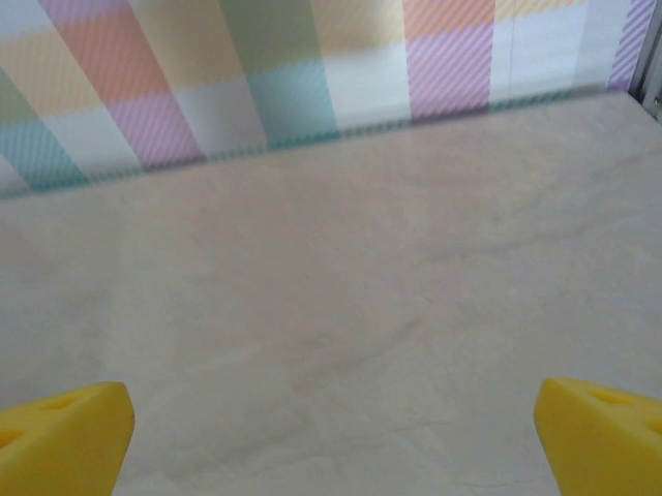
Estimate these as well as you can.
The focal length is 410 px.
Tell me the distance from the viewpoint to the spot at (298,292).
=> 32.0 cm
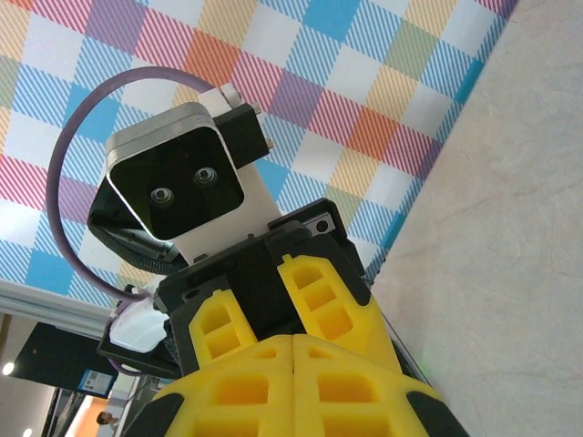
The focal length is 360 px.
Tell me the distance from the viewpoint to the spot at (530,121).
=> 50.7 cm
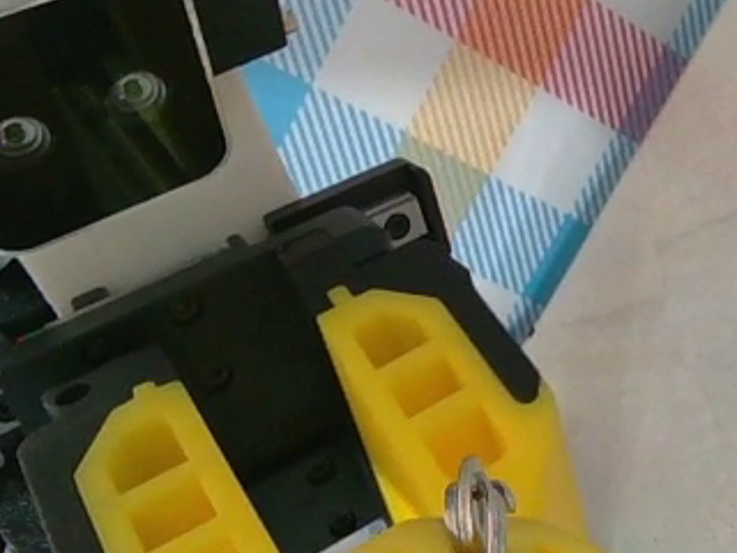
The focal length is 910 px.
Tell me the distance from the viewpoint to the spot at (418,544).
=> 8.5 cm
